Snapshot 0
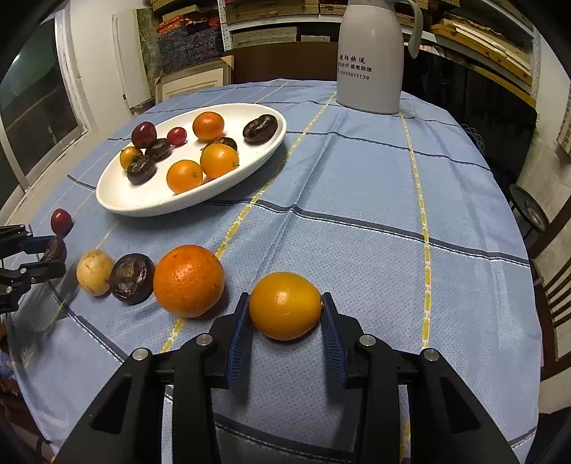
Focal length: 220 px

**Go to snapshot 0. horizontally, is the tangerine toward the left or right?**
left

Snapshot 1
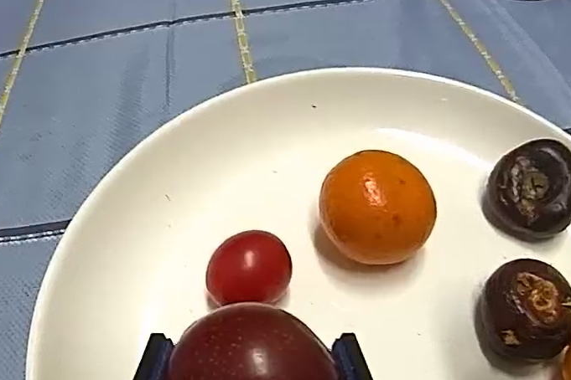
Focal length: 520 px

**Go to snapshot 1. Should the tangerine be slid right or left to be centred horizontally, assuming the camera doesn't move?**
left

